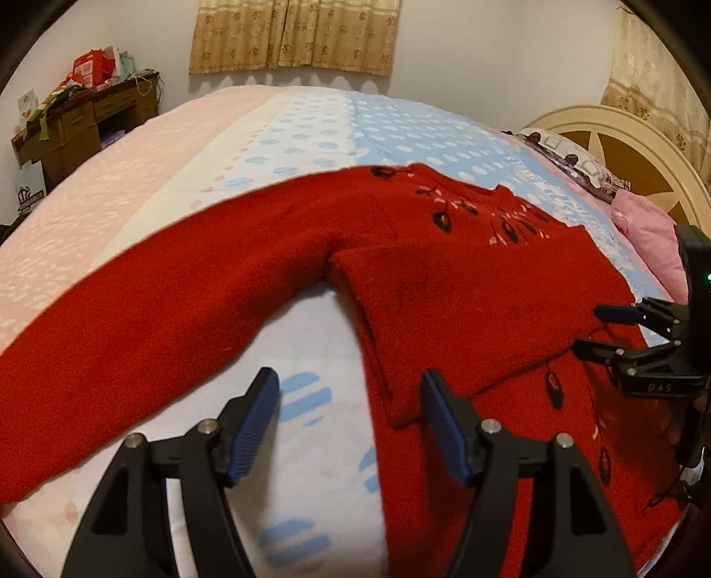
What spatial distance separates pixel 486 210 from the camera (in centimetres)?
23.5

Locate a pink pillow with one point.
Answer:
(649, 231)

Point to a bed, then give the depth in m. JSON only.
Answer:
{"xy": [310, 129], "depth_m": 0.351}

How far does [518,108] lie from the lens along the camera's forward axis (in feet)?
3.65

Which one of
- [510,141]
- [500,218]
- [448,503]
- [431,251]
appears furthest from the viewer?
[510,141]

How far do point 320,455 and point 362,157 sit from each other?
1.014ft

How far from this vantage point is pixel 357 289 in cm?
13.1

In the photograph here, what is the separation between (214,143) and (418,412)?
370 mm

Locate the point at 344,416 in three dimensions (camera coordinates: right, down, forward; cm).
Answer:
(-0.2, 4.9, 11.1)

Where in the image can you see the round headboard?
[622, 150]

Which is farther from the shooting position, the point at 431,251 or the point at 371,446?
the point at 431,251

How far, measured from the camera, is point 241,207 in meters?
0.17

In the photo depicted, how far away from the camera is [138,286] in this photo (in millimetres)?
114

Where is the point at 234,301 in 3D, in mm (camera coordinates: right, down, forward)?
(-51, -1, 115)

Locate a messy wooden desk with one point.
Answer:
[84,129]

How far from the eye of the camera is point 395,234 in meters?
0.18

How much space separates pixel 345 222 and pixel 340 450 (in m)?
0.14

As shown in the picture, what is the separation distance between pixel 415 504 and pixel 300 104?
671 millimetres

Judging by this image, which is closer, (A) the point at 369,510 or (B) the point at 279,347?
(A) the point at 369,510

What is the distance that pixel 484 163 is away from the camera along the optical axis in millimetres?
393

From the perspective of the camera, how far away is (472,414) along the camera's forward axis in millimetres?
79
